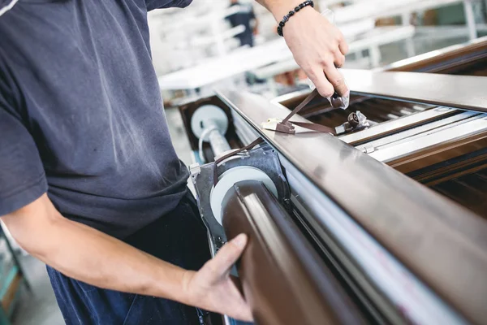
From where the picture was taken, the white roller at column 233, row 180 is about 1.3 m away.
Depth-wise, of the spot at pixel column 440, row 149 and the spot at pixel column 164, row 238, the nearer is the spot at pixel column 440, row 149.
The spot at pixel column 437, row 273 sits 0.8 m from the camera.
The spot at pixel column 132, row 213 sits 1.4 m from the camera.
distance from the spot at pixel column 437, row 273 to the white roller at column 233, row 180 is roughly 0.6 m
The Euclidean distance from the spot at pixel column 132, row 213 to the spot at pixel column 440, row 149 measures 0.7 m.
